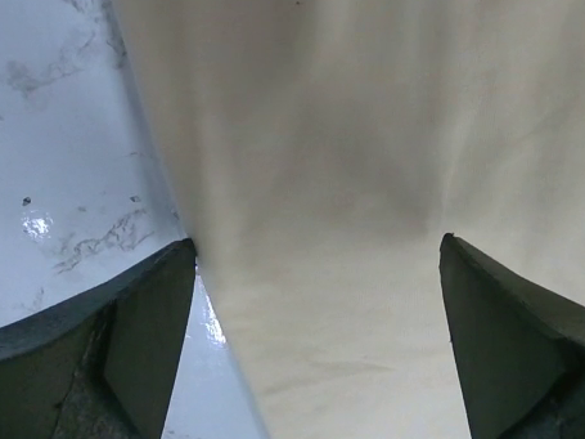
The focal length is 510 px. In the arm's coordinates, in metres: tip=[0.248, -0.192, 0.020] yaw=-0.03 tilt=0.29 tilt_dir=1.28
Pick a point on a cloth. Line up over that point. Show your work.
Cloth: pixel (383, 65)
Going straight down, the gripper lands at: (312, 231)
Offset right in the picture ≈ 0.018 m
Offset up in the picture ≈ 0.054 m
Picture right, in the arm's axes = (cos(yaw), sin(yaw)) = (cos(-0.03), sin(-0.03)) = (1.000, -0.030)
Picture up, in the arm's axes = (-sin(yaw), cos(yaw)) = (0.030, 1.000)
Move = offset right * picture right + offset up * picture up = 0.018 * (1.000, -0.030) + 0.054 * (0.030, 1.000) = (0.020, 0.053) m
Goal = tip + move = (0.248, -0.192) + (0.020, 0.053) = (0.268, -0.139) m
Distance to move = sqrt(0.020^2 + 0.053^2) = 0.057 m
Lined up already (within 0.02 m)? 0.057 >= 0.02, so no
